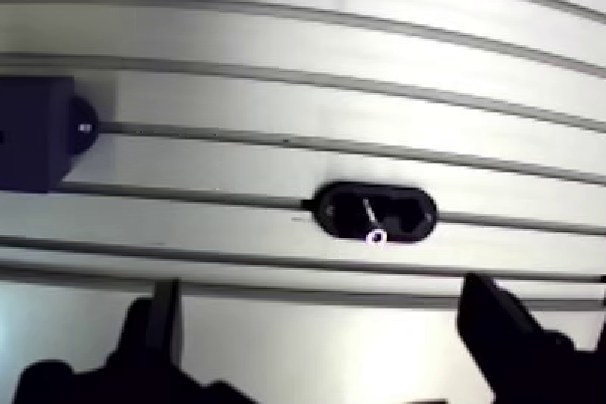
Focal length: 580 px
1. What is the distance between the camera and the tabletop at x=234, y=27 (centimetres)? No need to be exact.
42 cm or so.
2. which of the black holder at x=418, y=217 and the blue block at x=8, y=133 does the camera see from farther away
The black holder, it's more distant.
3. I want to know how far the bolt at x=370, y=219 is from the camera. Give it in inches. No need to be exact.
About 17 in from the camera.
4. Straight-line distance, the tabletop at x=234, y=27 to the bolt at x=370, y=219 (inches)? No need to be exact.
Looks like 7 in.
